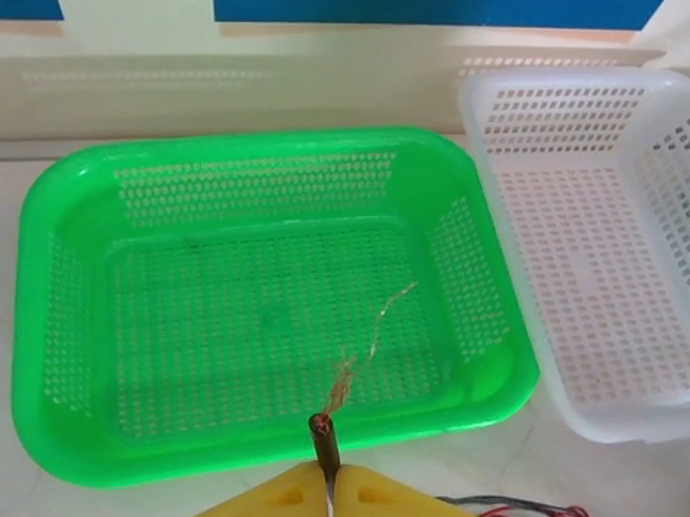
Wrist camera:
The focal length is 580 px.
A ruler laid along the green basket would read about 36.6 cm.
